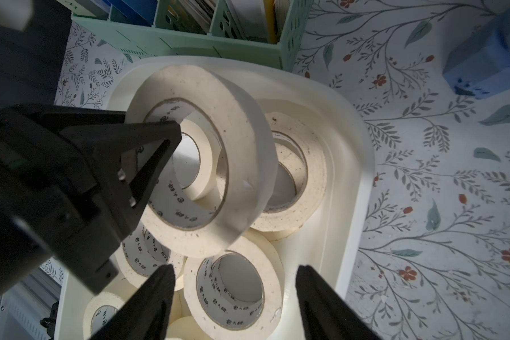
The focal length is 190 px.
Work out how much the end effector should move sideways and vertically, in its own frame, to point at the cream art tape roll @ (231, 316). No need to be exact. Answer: Move the gripper 0.01 metres left and 0.16 metres down.
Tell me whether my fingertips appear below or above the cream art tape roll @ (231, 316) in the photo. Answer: In the photo, the fingertips are above the cream art tape roll @ (231, 316).
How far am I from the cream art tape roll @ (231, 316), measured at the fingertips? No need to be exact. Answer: Estimated at 0.17 metres.
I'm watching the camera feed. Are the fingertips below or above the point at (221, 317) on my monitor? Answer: In the photo, the fingertips are above the point at (221, 317).
